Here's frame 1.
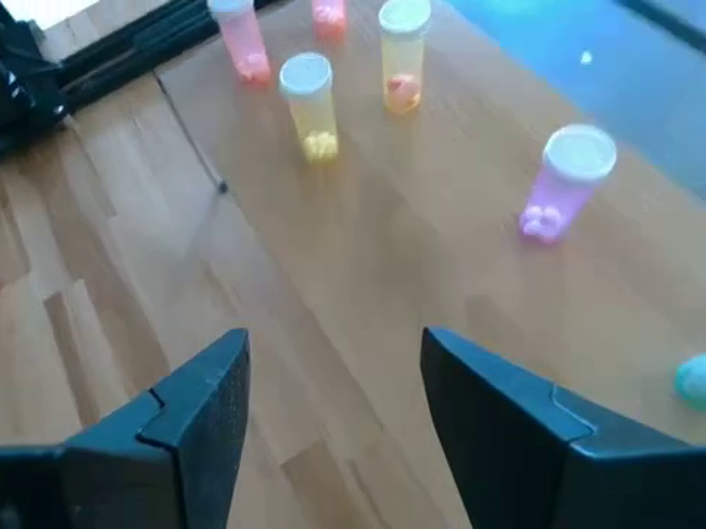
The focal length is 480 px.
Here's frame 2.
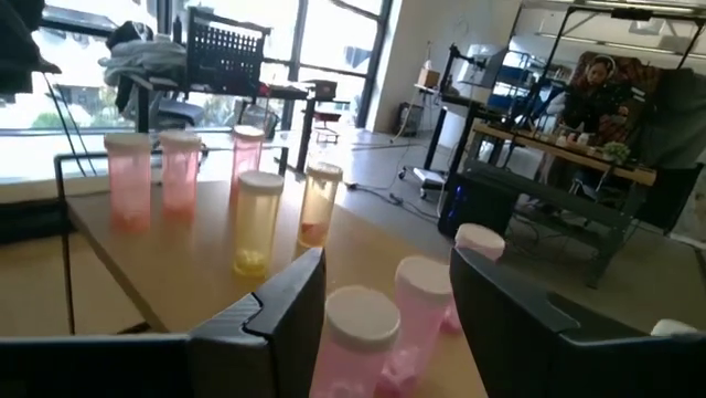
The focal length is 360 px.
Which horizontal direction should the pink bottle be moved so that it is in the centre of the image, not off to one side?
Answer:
right
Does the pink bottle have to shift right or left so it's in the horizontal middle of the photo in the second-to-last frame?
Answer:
left
